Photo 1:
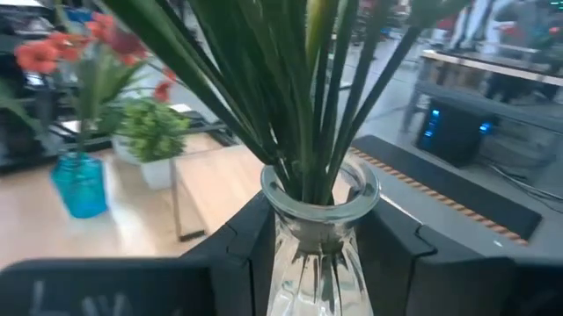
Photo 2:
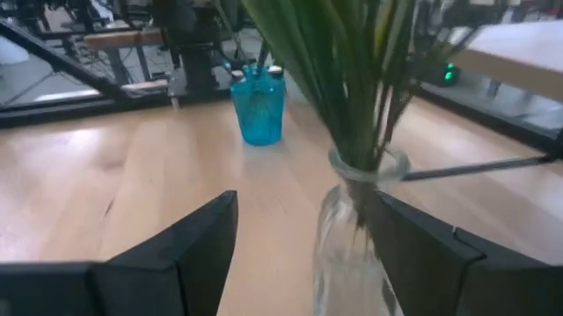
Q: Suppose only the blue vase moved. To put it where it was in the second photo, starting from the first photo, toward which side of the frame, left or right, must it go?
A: Right.
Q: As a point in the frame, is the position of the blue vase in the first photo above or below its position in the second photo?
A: Below.
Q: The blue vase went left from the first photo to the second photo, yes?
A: No.
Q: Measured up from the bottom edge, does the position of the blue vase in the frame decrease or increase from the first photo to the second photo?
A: Increase.
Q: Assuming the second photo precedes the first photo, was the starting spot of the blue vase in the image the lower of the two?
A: No.
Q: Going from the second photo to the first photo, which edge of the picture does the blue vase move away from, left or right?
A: Right.
